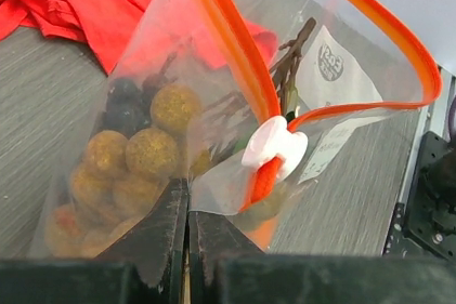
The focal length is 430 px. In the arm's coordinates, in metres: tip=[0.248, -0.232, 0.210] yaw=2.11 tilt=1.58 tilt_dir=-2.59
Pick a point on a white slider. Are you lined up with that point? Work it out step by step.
White slider: pixel (272, 140)
Spot straight below the gripper: (185, 189)
Gap right in the image ≈ 0.003 m
Gap up in the image ≈ -0.020 m (as if seen from straight overhead; perspective puts the point's pixel above the landing spot)
Image right, in the arm's axes = (cos(yaw), sin(yaw)) = (cos(2.11), sin(2.11)) = (-0.513, 0.858)
Image up, in the arm's axes = (-sin(yaw), cos(yaw)) = (-0.858, -0.513)
Move = gap right × image right + gap up × image up = 0.003 × (-0.513, 0.858) + (-0.020) × (-0.858, -0.513) = (0.016, 0.013) m
Goal = tip + move = (0.248, -0.232) + (0.016, 0.013) = (0.264, -0.219) m
Length of the move = √(0.016² + 0.013²) = 0.021 m
Lined up (within 0.02 m)? 0.021 ≥ 0.02, so no
